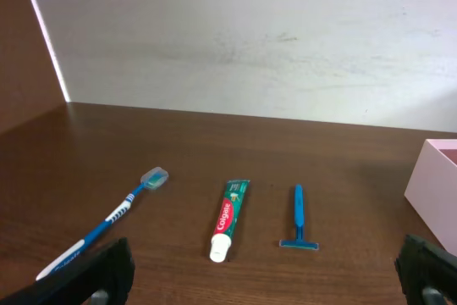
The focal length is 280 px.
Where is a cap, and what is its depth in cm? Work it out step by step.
Location: (221, 241)
Edges: (218, 262), (222, 234)
Apparent span = sqrt((222 - 218)^2 + (262 - 234)^2) = 28 px
Real span ≈ 2.8 cm
Distance = focal length * real span / apparent span = 280 * 2.8 / 28 = 28.0 cm
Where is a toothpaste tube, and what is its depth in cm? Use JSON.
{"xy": [236, 186], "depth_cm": 37.8}
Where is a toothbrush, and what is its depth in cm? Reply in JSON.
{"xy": [155, 177], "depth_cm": 39.1}
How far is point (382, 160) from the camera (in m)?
0.49
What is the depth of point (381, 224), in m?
0.35
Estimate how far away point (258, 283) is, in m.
0.27
